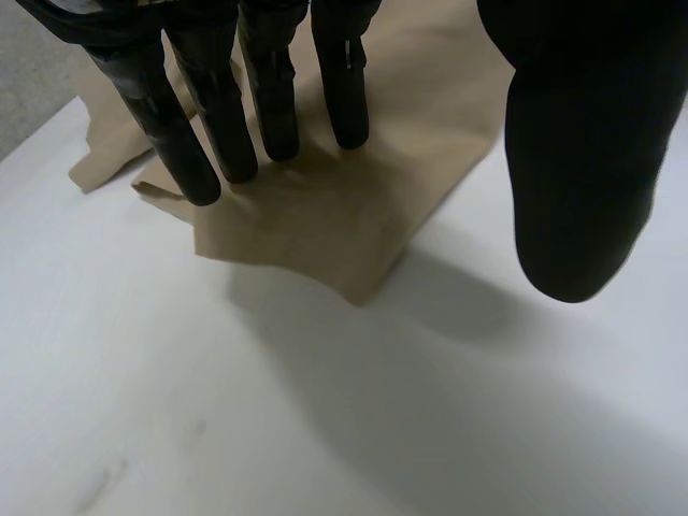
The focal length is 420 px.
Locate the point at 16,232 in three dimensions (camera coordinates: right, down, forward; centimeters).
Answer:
(-30.5, -2.7, 38.9)

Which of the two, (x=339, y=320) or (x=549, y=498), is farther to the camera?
(x=339, y=320)

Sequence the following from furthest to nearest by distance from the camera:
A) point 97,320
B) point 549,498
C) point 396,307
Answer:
point 97,320
point 396,307
point 549,498

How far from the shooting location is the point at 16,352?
0.265 m

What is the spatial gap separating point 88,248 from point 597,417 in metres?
0.327

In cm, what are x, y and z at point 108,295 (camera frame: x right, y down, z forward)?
(-14.8, 2.1, 26.2)

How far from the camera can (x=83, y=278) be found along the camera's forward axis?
0.937 ft

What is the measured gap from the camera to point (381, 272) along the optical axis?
0.189 metres

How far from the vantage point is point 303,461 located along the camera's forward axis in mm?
153

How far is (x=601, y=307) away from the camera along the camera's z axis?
0.154 meters

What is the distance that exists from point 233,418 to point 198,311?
0.067 metres

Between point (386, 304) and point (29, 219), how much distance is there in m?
0.382

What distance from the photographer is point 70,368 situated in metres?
0.234

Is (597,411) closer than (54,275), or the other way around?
(597,411)

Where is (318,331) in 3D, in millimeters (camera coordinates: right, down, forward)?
(-11, 30, 184)

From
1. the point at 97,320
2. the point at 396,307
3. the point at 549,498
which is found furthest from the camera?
the point at 97,320

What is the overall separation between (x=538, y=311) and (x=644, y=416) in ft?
0.153

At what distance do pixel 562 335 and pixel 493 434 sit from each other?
0.043 meters

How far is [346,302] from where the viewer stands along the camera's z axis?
187 mm

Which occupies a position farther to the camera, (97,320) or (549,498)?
(97,320)

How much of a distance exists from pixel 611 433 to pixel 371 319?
0.091m

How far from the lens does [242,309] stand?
207mm

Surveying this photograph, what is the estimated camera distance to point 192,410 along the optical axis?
18.5cm
